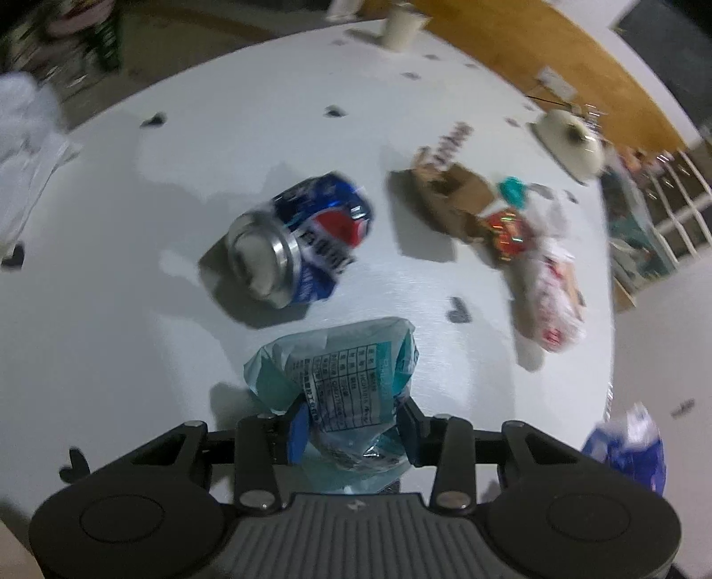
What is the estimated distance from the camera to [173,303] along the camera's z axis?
21.0 cm

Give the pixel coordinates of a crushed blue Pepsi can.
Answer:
(298,240)

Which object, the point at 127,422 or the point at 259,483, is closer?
the point at 259,483

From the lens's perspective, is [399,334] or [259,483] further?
[399,334]

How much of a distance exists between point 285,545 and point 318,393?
8.4cm

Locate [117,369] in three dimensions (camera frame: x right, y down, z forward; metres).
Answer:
(-0.159, 0.030, 0.180)

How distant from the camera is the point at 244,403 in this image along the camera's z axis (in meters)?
0.204

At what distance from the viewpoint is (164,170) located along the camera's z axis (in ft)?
0.798

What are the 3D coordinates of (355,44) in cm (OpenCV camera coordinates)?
(-0.1, -52.5, 46.0)

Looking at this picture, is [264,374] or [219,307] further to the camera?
[219,307]

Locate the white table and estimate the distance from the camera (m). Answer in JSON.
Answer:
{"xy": [133, 200], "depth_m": 0.223}

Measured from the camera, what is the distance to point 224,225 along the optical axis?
24.5cm

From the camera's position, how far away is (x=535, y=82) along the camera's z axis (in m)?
0.977

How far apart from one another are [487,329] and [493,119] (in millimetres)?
462

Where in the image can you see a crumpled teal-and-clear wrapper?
[342, 374]

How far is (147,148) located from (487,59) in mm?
1451

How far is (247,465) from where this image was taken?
7.3cm

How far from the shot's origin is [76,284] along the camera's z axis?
0.184 metres

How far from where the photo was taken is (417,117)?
403 mm

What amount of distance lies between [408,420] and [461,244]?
25.8 cm
